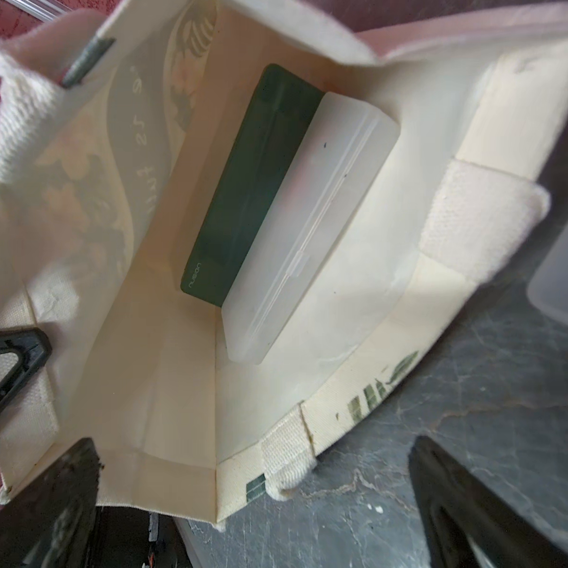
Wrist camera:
The frosted pencil case seen at <312, 222> — how much sideways and how much up or down to line up?
42 mm to the right and 23 mm up
Robot self-check: advance 300 mm in gripper direction; still short of the frosted pencil case seen at <312, 222>? Return a boolean.
false
